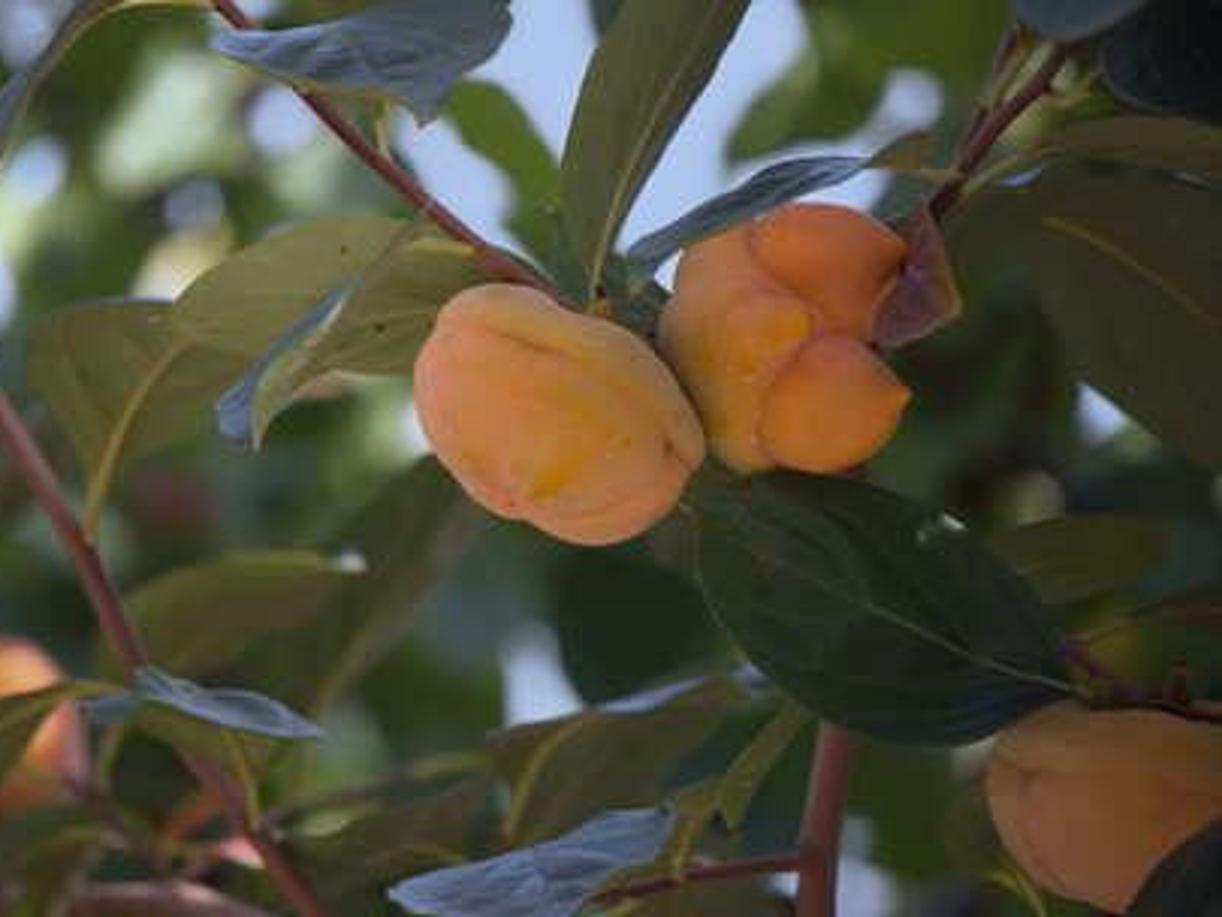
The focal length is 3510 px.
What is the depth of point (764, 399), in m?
0.72
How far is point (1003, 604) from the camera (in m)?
0.75
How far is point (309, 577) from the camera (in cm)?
107.1
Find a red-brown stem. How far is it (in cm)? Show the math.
Position in the image: (701, 876)
Edge pixels: (595, 897), (798, 858)
Apparent size = sqrt((798 - 595)^2 + (897 - 858)^2) = 207 px
Actual size ≈ 4.6 cm
Depth = focal length * actual size / apparent size = 3510 * 4.6 / 207 = 78.0 cm
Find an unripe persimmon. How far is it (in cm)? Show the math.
Position in the image: (553, 414)
Edge pixels: (432, 336), (677, 496)
Apparent size = sqrt((677 - 432)^2 + (496 - 336)^2) = 293 px
Actual size ≈ 5.9 cm
Depth = focal length * actual size / apparent size = 3510 * 5.9 / 293 = 70.7 cm
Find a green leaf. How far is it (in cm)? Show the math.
Position in the image: (873, 607)
Edge pixels: (692, 505), (1048, 701)
Apparent size = sqrt((1048 - 692)^2 + (701 - 505)^2) = 406 px
Actual size ≈ 8.6 cm
Depth = focal length * actual size / apparent size = 3510 * 8.6 / 406 = 74.3 cm
